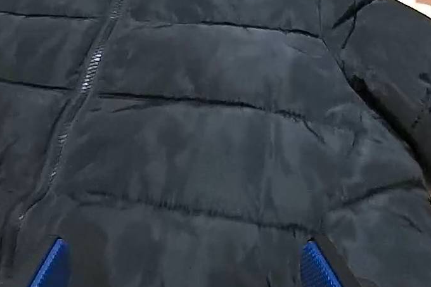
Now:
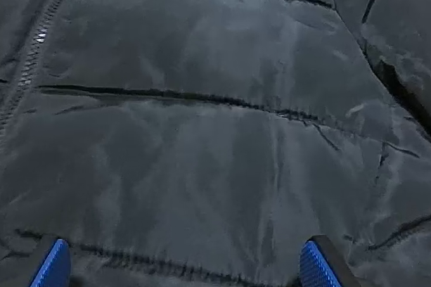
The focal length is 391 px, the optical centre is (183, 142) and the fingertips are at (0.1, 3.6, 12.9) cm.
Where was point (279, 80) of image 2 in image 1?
[276, 90]
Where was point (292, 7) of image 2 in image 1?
[288, 37]
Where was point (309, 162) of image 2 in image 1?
[299, 145]
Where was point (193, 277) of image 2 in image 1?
[216, 216]
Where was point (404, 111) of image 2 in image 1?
[371, 111]
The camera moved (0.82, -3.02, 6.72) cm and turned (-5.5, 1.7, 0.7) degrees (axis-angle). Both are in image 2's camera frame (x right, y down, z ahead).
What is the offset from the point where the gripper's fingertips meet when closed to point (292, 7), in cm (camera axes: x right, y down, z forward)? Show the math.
Same point in image 1: (288, 37)
Lens distortion: noticeable, but triangulation still works here
Corrected for the turn = (288, 37) rotated by (5.5, -1.7, -0.7) degrees = (277, -5)
Shift in x = 277 - 292 = -15 px
Pixels from centre = 277 - 183 = 94 px
Depth = (focal length * move right - pixels from centre * move ahead) / shift = (391 * 0.82 - 94 * 6.72) / (-15) = (320.62 - 631.68) / (-15) = -311.06 / (-15) = 20.7 cm
Right of the camera ≈ 6.2 cm
Down from the camera ≈ -7.7 cm
Offset = (right, down, depth) - fingertips = (6.2, -7.7, 20.7) - (0.1, 3.6, 12.9) = (6.1, -11.3, 7.8) cm
Would the fingertips close on that exact spot? no
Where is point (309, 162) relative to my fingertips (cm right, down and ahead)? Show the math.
Same point in image 1: (299, 145)
Lens distortion: small
Corrected for the turn = (299, 145) rotated by (5.5, -1.7, -0.7) degrees = (287, 106)
Shift in y = 106 - 162 = -56 px
Pixels from centre = 106 - 142 = -36 px
Depth = (focal length * move down - pixels from centre * move ahead) / shift = (391 * (-3.02) - (-36) * 6.72) / (-56) = (-1180.82 - (-241.92)) / (-56) = -938.9 / (-56) = 16.8 cm
Right of the camera ≈ 5.6 cm
Down from the camera ≈ 0.9 cm
Offset = (right, down, depth) - fingertips = (5.6, 0.9, 16.8) - (0.1, 3.6, 12.9) = (5.5, -2.7, 3.9) cm
Would the fingertips close on that exact spot? no
